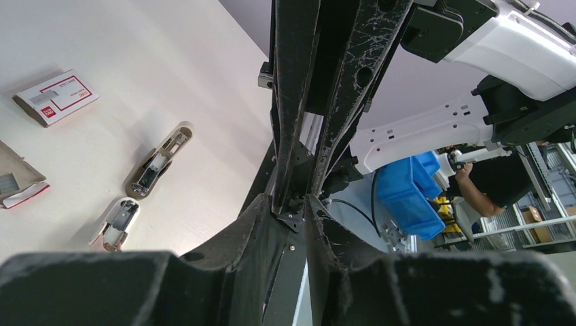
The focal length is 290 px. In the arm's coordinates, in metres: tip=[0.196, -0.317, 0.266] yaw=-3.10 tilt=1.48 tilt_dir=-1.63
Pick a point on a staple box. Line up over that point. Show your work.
Staple box: at (56, 97)
Going straight down, the gripper lands at: (278, 202)
Gap right in the image: about -0.109 m
Gap up in the image: about 0.163 m
Image right, in the arm's axes = (cos(yaw), sin(yaw)) = (cos(-3.10), sin(-3.10)) = (-0.999, -0.042)
Image up, in the arm's axes = (-sin(yaw), cos(yaw)) = (0.042, -0.999)
Move = gap right * image right + gap up * image up = -0.109 * (-0.999, -0.042) + 0.163 * (0.042, -0.999) = (0.116, -0.158) m
Target = tip + move = (0.196, -0.317) + (0.116, -0.158) = (0.312, -0.475) m
Distance to move = sqrt(0.116^2 + (-0.158)^2) = 0.196 m
Lined up before the move (within 0.02 m)? 0.196 >= 0.02, so no
